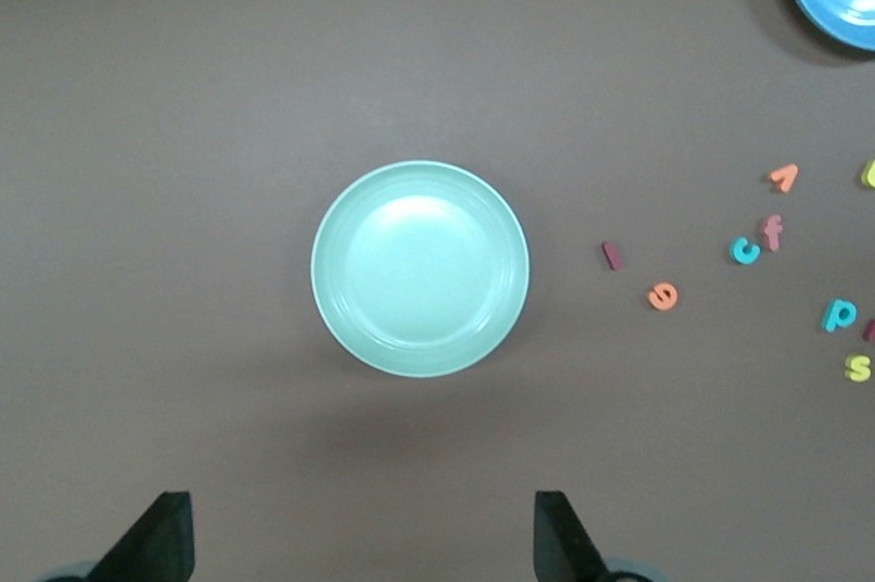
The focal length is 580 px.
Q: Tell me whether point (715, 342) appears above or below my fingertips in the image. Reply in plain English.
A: Point (715, 342) appears above the fingertips in the image.
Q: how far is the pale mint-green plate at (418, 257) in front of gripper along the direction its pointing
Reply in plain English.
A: The pale mint-green plate at (418, 257) is 38.6 centimeters ahead.
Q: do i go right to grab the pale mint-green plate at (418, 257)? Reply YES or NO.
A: YES
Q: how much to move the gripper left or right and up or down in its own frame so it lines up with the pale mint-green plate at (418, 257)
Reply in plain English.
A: The in-plane displacement from the gripper axis to the pale mint-green plate at (418, 257) amounts to 2.6 centimeters to the right and 5.5 centimeters up.
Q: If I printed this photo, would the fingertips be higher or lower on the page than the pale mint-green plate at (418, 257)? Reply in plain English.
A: The fingertips are lower in the photo.
